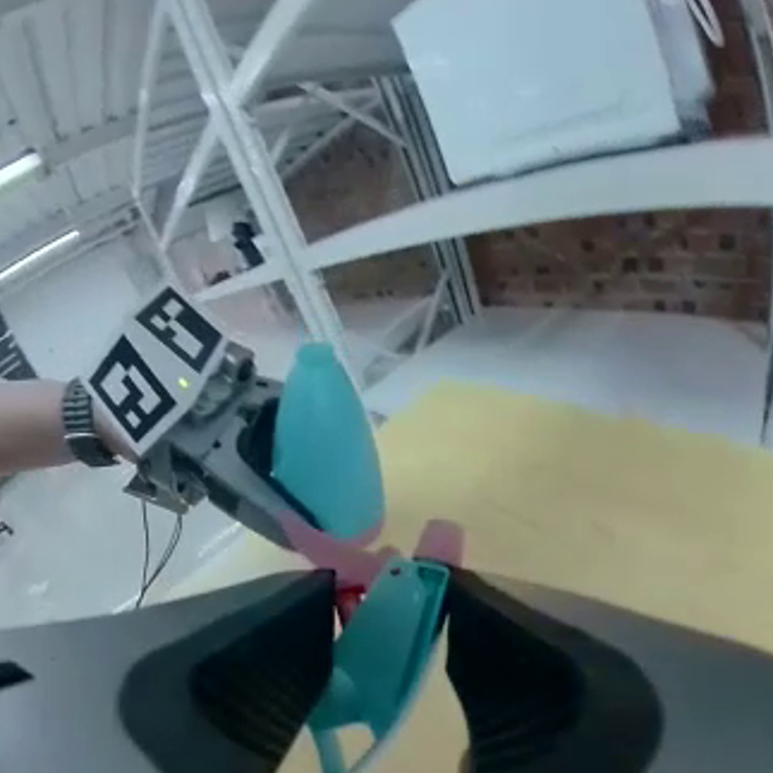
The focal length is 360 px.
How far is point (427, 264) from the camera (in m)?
1.490
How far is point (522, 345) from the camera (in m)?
0.964
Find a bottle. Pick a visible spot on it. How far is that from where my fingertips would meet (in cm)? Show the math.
Where the fingertips would meet: at (365, 571), depth ≈ 10.7 cm
Bottle: at (326, 431), depth ≈ 21.4 cm
Ahead = object depth − fingertip depth = 21.4 − 10.7 = 10.7 cm
Right of the fingertips ≈ -3.0 cm
Down from the fingertips ≈ -3.5 cm
Distance = √(ahead² + right² + down²) = √(10.7² + (-3.0)² + (-3.5)²) = 11.7 cm
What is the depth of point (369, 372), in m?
1.105
